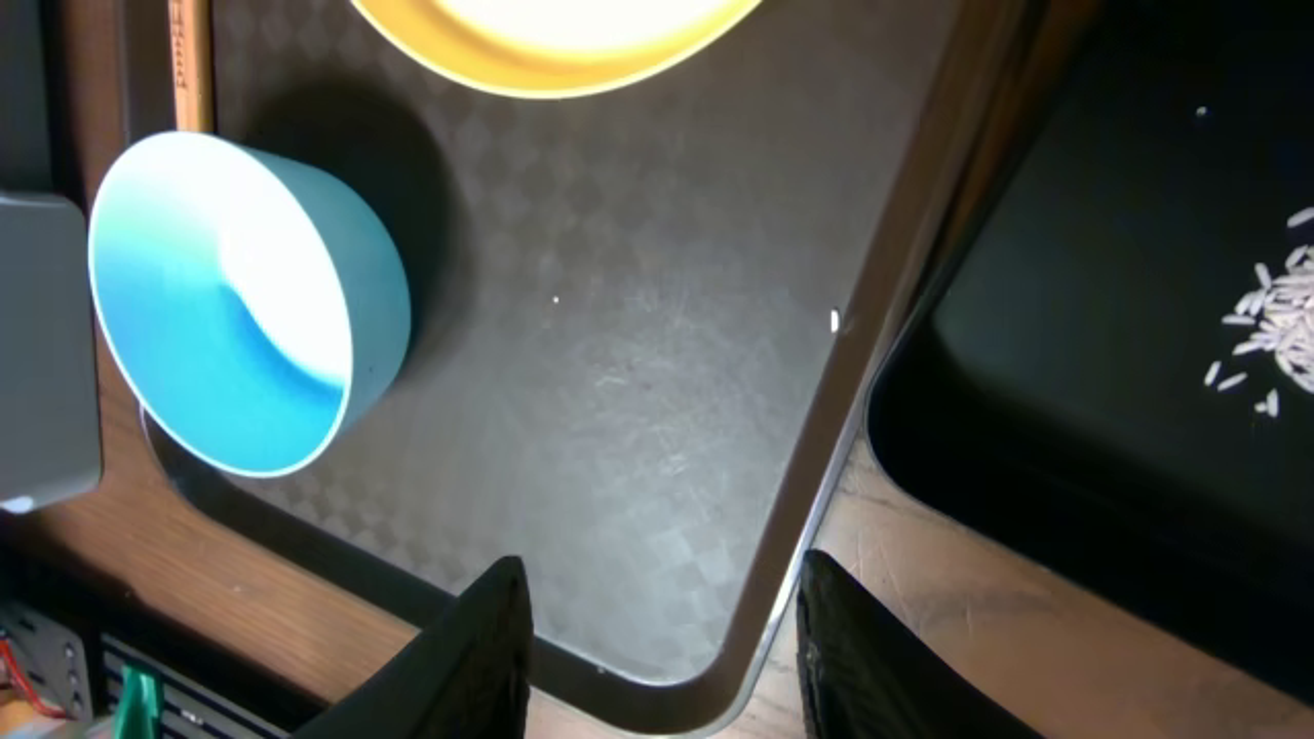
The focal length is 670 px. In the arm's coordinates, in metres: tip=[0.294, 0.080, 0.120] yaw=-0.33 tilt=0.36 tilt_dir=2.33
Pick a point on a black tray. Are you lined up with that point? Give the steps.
Black tray: pixel (1052, 428)
Spot straight below the gripper: (780, 374)
Gap right in the image ≈ 0.079 m
Gap up in the image ≈ -0.008 m
Image right, in the arm's axes = (cos(yaw), sin(yaw)) = (cos(-0.33), sin(-0.33)) = (0.946, -0.324)
Image up, in the arm's axes = (-sin(yaw), cos(yaw)) = (0.324, 0.946)
Move = gap right · image right + gap up · image up = 0.079 · (0.946, -0.324) + (-0.008) · (0.324, 0.946) = (0.072, -0.033) m
New position = tip + move = (0.294, 0.080) + (0.072, -0.033) = (0.366, 0.047) m
Length of the move = √(0.072² + (-0.033)²) = 0.079 m
Lined up (within 0.02 m)? 0.079 ≥ 0.02, so no
